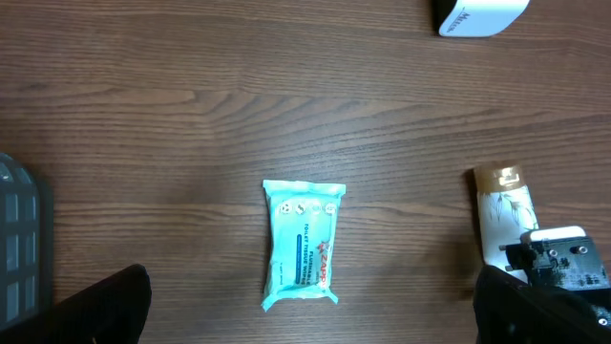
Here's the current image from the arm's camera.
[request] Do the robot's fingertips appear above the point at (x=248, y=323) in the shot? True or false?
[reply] true
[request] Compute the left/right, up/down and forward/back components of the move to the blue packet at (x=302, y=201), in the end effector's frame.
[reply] 5 mm left; 94 mm down; 204 mm forward
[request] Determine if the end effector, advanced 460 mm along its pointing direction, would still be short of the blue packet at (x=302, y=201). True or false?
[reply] false
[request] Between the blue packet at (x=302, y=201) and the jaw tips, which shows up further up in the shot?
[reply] the blue packet at (x=302, y=201)
